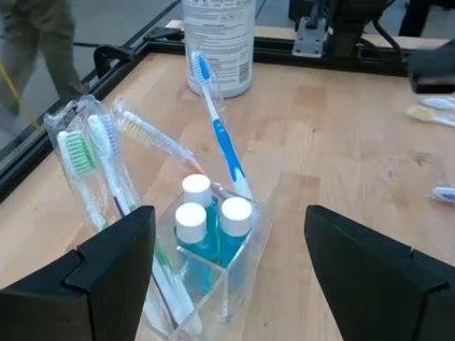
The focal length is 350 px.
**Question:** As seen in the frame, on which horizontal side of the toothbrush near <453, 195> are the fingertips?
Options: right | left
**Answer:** left

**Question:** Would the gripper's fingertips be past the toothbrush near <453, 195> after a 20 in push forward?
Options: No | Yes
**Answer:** Yes

